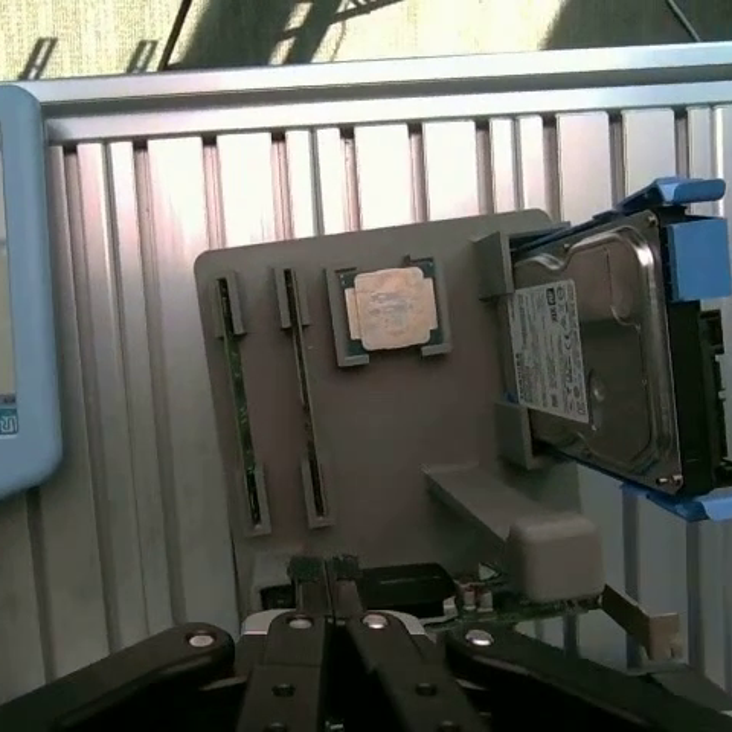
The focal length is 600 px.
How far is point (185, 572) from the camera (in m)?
0.357
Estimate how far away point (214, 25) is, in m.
1.161
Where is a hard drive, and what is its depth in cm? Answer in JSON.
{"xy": [616, 349], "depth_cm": 22.7}
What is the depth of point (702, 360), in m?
0.203
